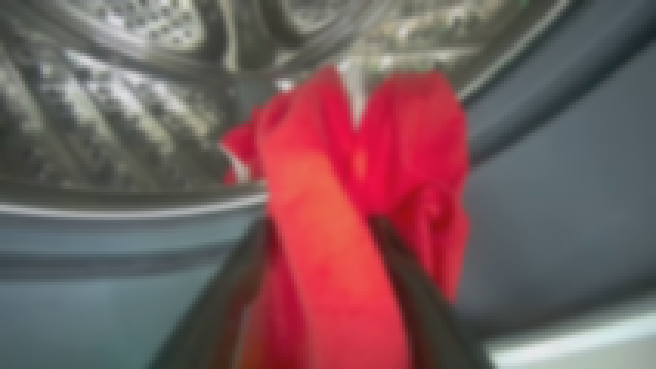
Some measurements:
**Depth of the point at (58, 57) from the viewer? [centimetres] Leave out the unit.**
26.9

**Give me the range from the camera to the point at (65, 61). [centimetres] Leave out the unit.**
27.0

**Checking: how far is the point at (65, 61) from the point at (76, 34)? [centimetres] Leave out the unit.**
4.0

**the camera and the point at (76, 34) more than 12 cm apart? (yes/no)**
Yes.

